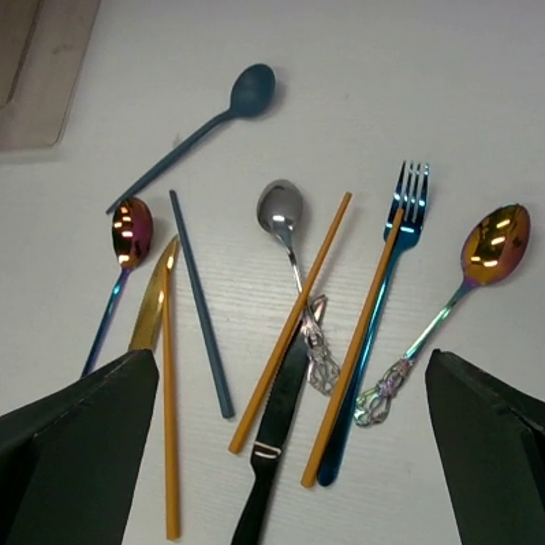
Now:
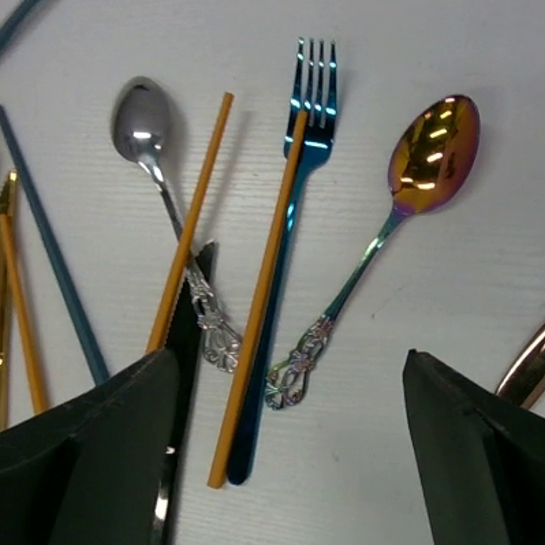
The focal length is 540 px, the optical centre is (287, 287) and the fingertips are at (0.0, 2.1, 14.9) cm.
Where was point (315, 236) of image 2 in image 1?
[403, 297]
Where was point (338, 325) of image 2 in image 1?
[416, 364]
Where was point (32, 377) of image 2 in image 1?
[168, 390]
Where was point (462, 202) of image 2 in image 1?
[516, 281]
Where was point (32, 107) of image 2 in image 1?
[197, 194]
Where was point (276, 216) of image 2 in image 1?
[375, 280]
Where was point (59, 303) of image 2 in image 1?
[197, 336]
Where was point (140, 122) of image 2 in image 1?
[278, 209]
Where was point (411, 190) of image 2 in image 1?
[479, 267]
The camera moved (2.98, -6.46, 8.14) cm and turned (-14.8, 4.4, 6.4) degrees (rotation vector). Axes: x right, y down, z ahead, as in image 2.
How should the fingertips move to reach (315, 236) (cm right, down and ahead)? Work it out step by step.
Match in image 1: (403, 297)
Lens distortion: small
With the camera's turn undone = (403, 297) rotated by (14.8, -4.4, -6.4) degrees = (356, 145)
Shift in y = 145 − 236 = -91 px
Pixels from centre = 145 − 287 = -142 px
Depth = (focal length × move down − pixels from centre × move ahead) / shift = (540 × (-6.46) − (-142) × 8.14) / (-91) = (-3488.4 − (-1155.88)) / (-91) = -2332.52 / (-91) = 25.6 cm
Right of the camera = (x − centre x) × depth / focal length = (315 − 287) × 25.6 / 540 = 1.3 cm
Down from the camera = (y − centre y) × depth / focal length = (236 − 287) × 25.6 / 540 = -2.4 cm
Offset = (right, down, depth) − fingertips = (1.3, -2.4, 25.6) − (0.0, 2.1, 14.9) = (1.3, -4.5, 10.7) cm
Would closing now pinch that exact spot? no
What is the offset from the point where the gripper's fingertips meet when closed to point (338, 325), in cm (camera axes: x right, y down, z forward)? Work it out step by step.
Match in image 1: (416, 364)
Lens distortion: small
With the camera's turn undone = (416, 364) rotated by (14.8, -4.4, -6.4) degrees = (373, 211)
Shift in y = 211 − 325 = -114 px
Pixels from centre = 211 − 287 = -76 px
Depth = (focal length × move down − pixels from centre × move ahead) / shift = (540 × (-6.46) − (-76) × 8.14) / (-114) = (-3488.4 − (-618.64)) / (-114) = -2869.76 / (-114) = 25.2 cm
Right of the camera = (x − centre x) × depth / focal length = (338 − 287) × 25.2 / 540 = 2.4 cm
Down from the camera = (y − centre y) × depth / focal length = (325 − 287) × 25.2 / 540 = 1.8 cm
Offset = (right, down, depth) − fingertips = (2.4, 1.8, 25.2) − (0.0, 2.1, 14.9) = (2.4, -0.3, 10.3) cm
Would closing now pinch that exact spot? no
